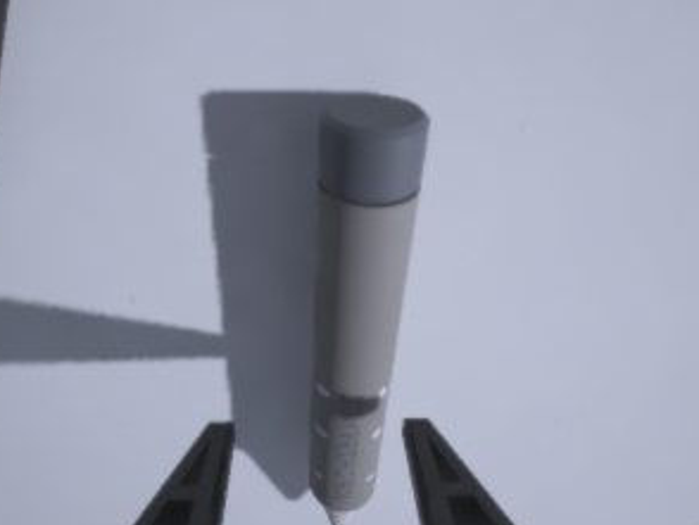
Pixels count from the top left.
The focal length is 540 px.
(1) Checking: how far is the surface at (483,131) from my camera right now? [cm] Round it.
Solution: It's roughly 9 centimetres from the lens.
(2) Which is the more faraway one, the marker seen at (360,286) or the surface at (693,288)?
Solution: I think the surface at (693,288).
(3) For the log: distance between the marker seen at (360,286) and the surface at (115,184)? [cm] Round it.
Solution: About 5 centimetres, straight-line.
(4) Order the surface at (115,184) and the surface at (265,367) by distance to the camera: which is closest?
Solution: The closer one is the surface at (115,184).
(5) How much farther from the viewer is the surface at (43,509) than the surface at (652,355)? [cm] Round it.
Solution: That's about 4 centimetres.
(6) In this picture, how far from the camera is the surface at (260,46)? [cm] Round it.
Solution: Around 8 centimetres.
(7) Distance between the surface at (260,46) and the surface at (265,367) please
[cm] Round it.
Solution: It's about 7 centimetres.
